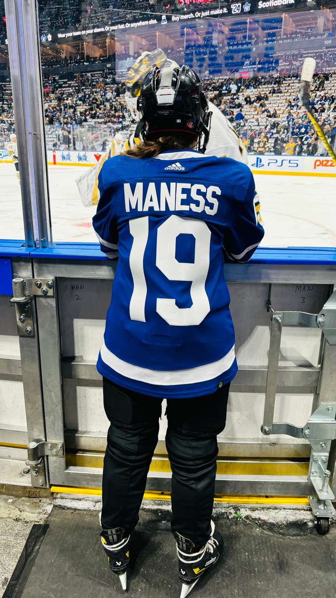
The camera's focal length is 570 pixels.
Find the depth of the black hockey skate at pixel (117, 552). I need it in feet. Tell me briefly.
Looks like 6.2 feet.
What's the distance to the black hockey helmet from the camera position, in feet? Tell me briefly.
Roughly 5.4 feet from the viewpoint.
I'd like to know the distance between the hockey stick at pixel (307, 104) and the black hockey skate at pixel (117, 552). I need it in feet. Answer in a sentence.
I get 5.9 feet.
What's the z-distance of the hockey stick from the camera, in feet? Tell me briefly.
Looks like 7.4 feet.
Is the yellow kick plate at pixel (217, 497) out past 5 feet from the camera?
yes
